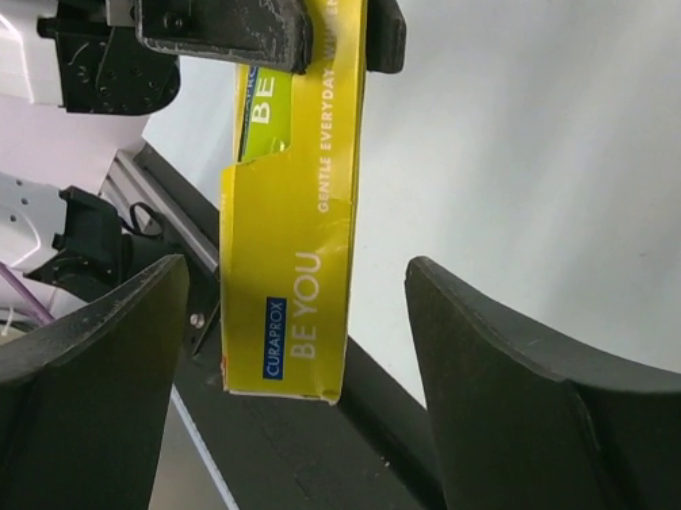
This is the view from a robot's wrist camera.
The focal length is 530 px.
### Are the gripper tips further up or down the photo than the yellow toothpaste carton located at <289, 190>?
down

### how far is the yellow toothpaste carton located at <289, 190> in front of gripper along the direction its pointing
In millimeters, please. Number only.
6

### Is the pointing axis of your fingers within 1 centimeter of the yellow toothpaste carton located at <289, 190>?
no

